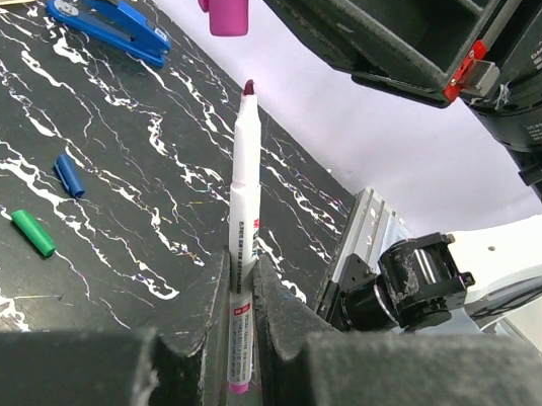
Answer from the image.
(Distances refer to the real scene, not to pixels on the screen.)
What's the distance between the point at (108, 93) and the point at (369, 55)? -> Roughly 39.8 cm.
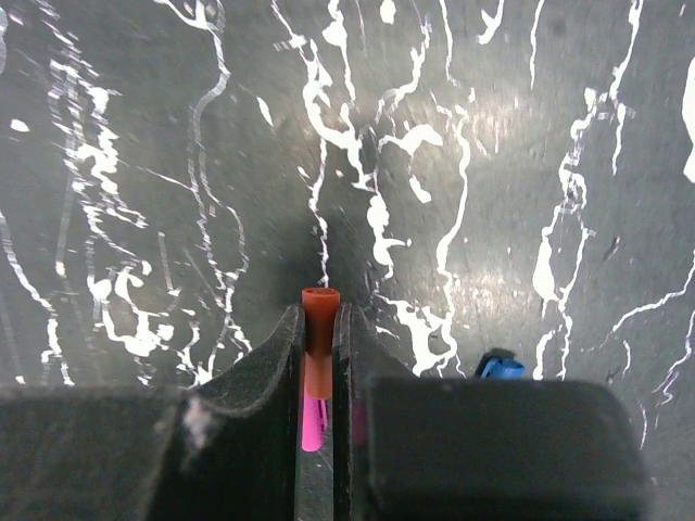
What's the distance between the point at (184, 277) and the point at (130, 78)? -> Roughly 8.3 cm.
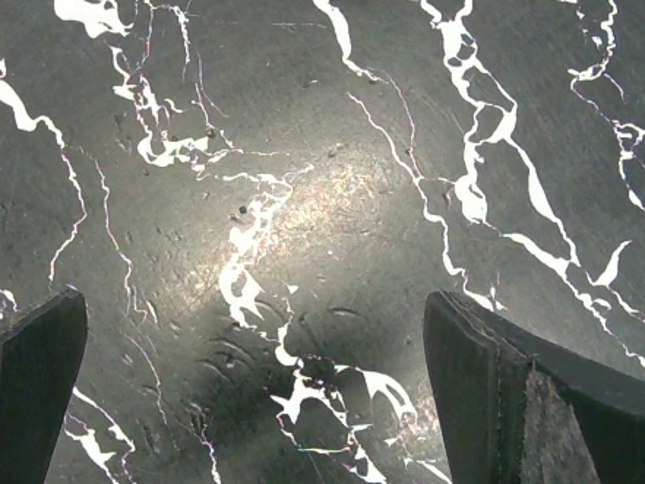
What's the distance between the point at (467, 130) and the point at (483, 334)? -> Roughly 15.7 cm.
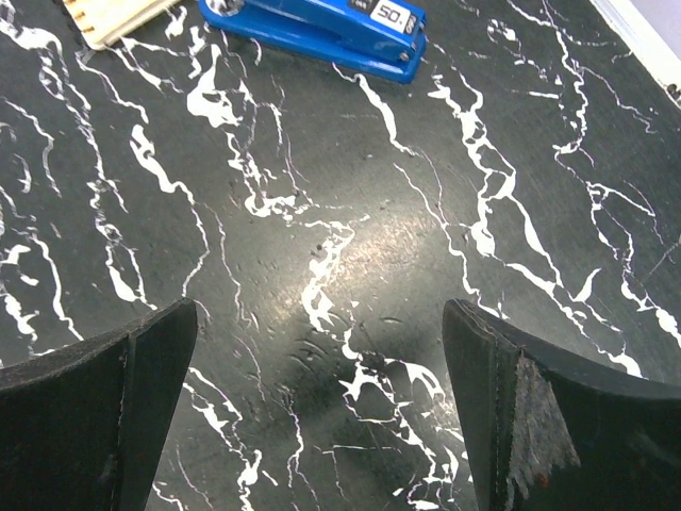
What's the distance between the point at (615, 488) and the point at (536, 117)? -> Roughly 23.7 cm.
